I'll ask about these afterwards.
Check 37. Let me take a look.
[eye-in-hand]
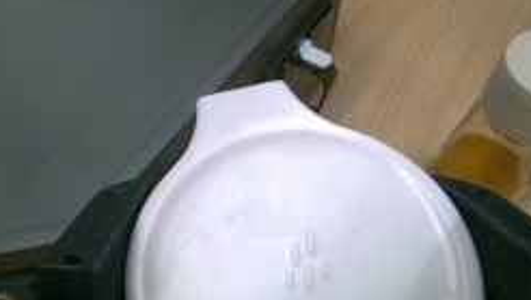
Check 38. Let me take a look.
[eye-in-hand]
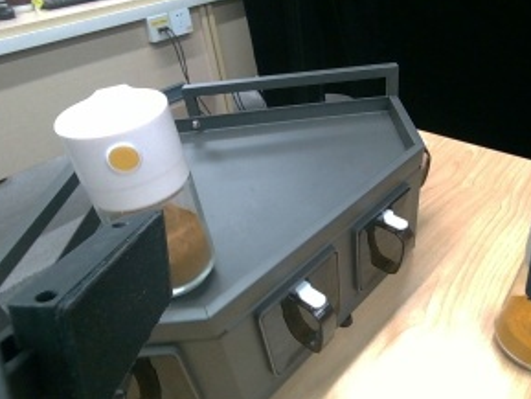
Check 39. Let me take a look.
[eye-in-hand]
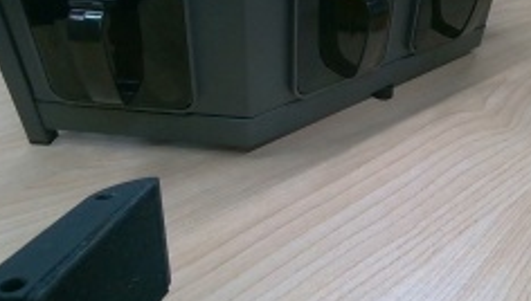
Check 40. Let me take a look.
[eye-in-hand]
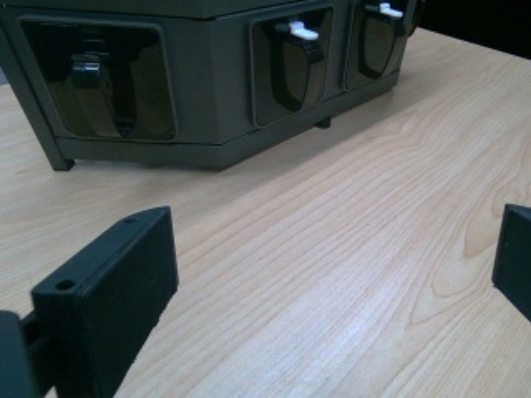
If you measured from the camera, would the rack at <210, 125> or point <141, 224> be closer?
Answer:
Point <141, 224>
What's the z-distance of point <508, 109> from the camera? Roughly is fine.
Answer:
45 centimetres
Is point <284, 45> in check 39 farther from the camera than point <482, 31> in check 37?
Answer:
No
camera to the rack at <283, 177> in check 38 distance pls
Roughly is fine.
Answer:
39 centimetres
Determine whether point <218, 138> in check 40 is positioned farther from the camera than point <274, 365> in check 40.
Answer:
Yes
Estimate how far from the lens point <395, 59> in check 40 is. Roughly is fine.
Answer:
41 centimetres
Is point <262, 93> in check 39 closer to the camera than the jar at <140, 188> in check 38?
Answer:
No
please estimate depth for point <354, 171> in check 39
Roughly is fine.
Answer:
34 centimetres
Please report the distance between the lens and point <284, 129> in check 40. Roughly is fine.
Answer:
38 centimetres
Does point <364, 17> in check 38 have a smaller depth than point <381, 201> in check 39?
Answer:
No
